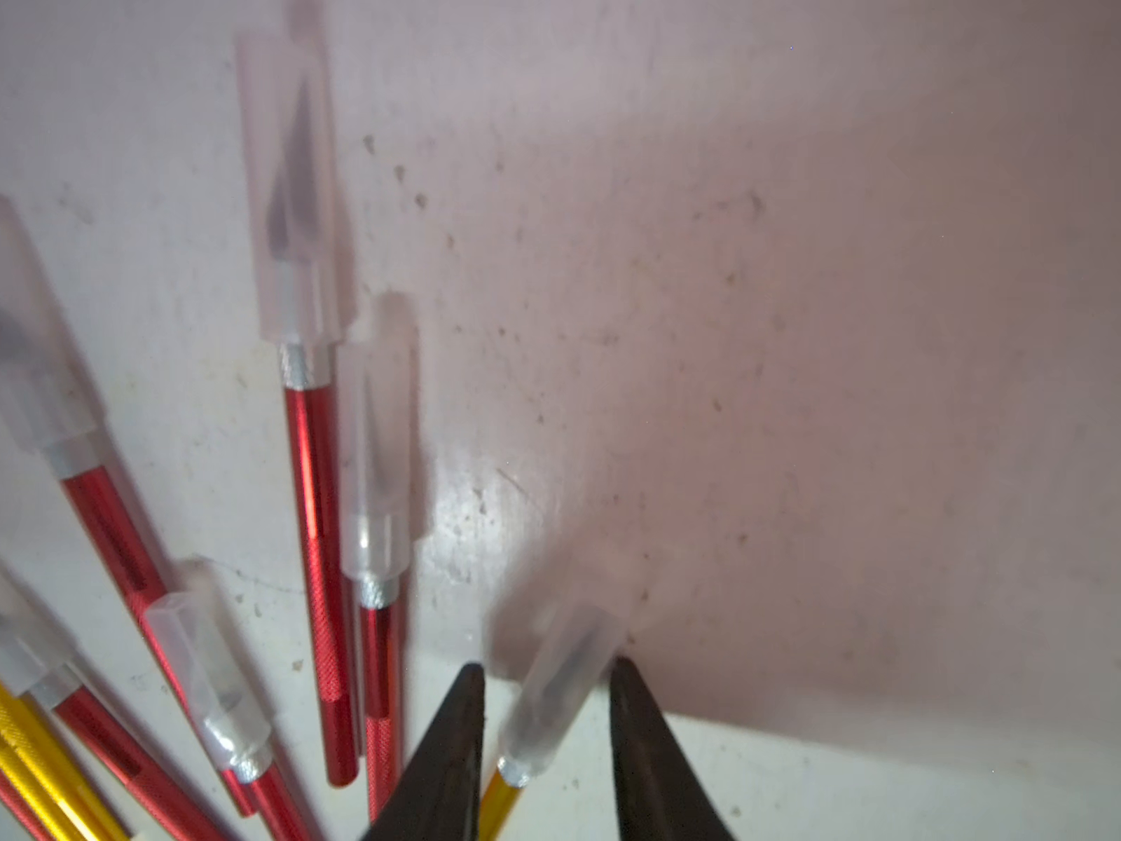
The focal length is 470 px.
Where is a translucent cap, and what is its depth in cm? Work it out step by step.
Location: (281, 71)
Edges: (249, 192), (332, 184)
Apparent size = √((332 - 249)² + (192 - 184)²) = 83 px
Actual size ≈ 1.4 cm
Depth = focal length · actual size / apparent size = 470 · 1.4 / 83 = 7.9 cm
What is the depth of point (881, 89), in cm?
6.2
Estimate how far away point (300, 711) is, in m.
0.122
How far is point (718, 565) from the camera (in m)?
0.086
